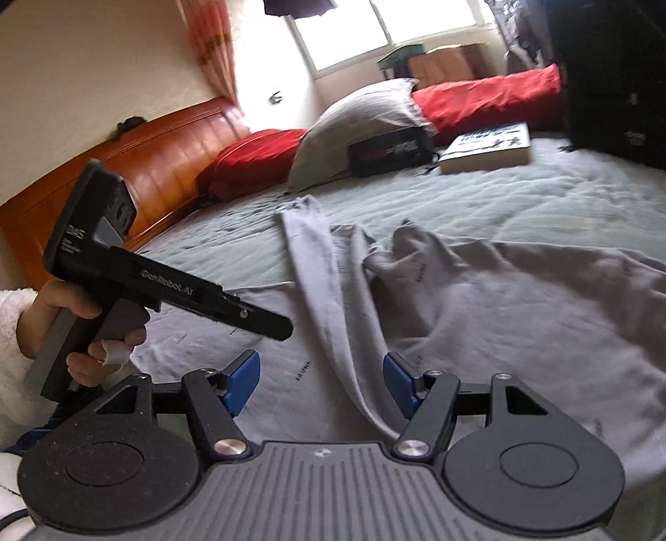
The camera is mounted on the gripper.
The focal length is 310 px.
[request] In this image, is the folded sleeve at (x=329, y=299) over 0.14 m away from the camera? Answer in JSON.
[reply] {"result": true}
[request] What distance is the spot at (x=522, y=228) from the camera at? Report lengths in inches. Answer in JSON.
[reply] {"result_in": 10.6}
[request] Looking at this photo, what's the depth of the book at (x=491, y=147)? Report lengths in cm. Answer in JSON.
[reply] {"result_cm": 48.0}
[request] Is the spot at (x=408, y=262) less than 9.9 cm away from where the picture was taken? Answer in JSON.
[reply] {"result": false}
